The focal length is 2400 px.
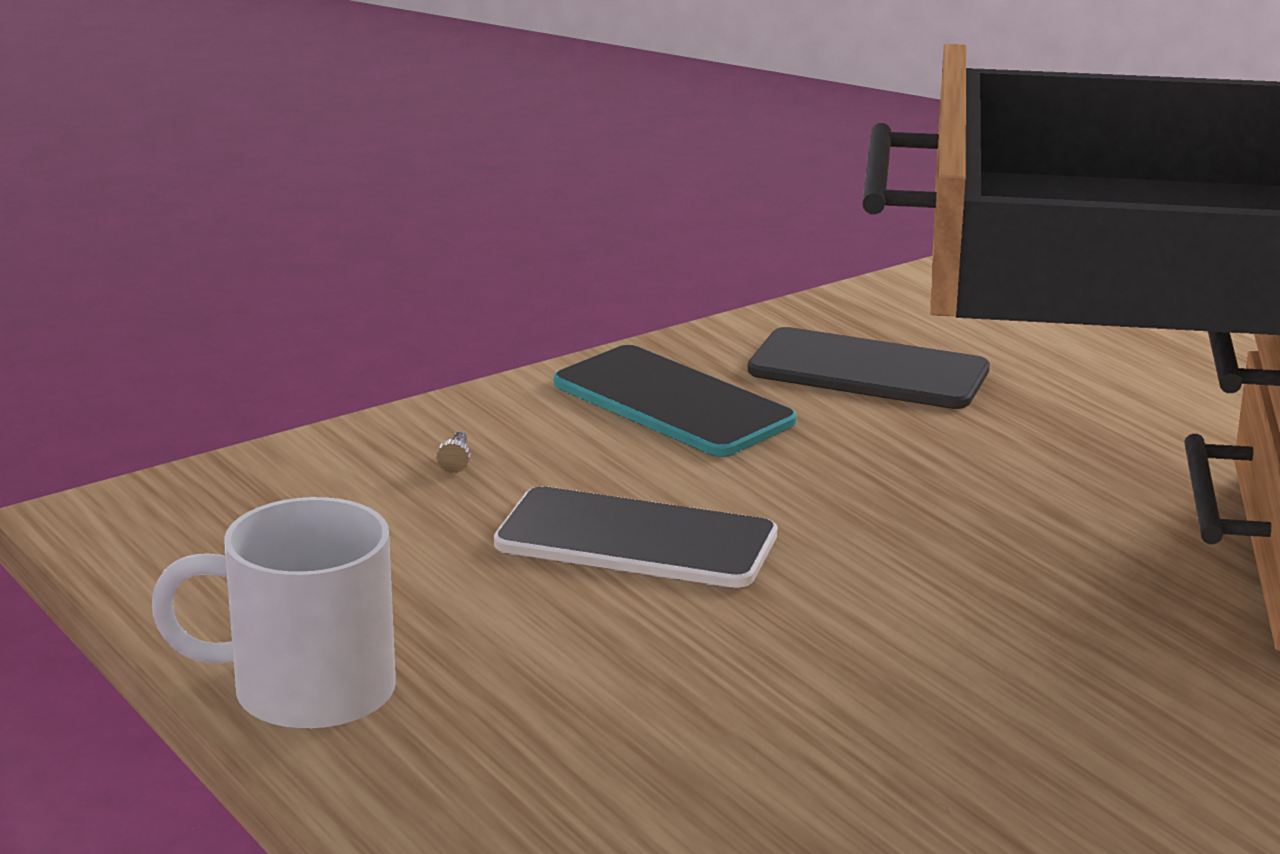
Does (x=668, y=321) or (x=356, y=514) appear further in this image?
(x=668, y=321)

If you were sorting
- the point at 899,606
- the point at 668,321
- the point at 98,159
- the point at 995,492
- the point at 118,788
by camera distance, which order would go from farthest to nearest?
the point at 98,159 > the point at 668,321 > the point at 118,788 > the point at 995,492 > the point at 899,606

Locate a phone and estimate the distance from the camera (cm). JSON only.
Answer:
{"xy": [675, 400], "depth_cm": 144.8}

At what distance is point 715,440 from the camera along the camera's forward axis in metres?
1.40

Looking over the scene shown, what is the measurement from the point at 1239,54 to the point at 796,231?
0.90 m

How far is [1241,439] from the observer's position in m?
1.34

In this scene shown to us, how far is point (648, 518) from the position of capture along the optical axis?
131.2 centimetres

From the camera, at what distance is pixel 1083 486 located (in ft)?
4.49

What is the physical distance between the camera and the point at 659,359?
4.930 ft

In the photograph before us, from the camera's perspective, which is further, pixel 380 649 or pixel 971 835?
pixel 380 649

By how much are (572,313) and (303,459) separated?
2117mm

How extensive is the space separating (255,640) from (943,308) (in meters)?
0.36

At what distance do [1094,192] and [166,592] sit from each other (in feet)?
1.73

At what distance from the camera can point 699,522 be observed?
130.8 cm

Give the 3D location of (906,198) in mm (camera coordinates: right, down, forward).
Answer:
(129, -111, 1164)

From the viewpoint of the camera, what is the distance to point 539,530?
1298 millimetres

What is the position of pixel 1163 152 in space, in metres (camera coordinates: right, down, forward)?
(0.280, -0.147, 1.285)

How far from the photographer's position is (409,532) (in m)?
1.31
